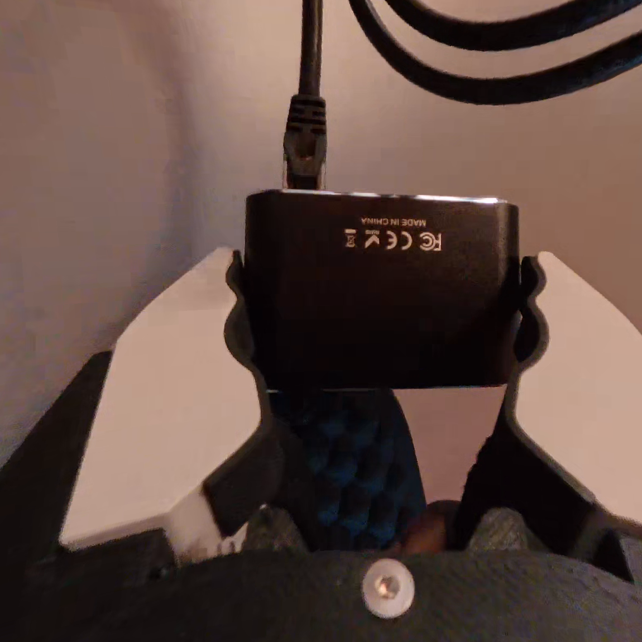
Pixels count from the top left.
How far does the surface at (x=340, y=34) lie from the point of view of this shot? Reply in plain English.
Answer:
The distance from the camera to the surface at (x=340, y=34) is 192 millimetres.
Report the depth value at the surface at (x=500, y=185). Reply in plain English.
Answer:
The depth of the surface at (x=500, y=185) is 248 millimetres.
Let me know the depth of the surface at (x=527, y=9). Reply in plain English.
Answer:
The estimated depth of the surface at (x=527, y=9) from the camera is 244 millimetres.
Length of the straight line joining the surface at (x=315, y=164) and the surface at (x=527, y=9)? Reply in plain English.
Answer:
Between the surface at (x=315, y=164) and the surface at (x=527, y=9), the distance is 233 millimetres.
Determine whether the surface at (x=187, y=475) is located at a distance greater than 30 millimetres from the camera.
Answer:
Yes
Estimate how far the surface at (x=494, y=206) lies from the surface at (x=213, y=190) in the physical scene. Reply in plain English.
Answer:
Taking depth into account, the surface at (x=213, y=190) and the surface at (x=494, y=206) are 111 millimetres apart.
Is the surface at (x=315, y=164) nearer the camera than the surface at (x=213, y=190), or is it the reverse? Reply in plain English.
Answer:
Between the surface at (x=315, y=164) and the surface at (x=213, y=190), the one more in the foreground is the surface at (x=315, y=164).
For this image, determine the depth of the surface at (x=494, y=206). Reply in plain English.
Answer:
The distance from the camera to the surface at (x=494, y=206) is 109 millimetres.
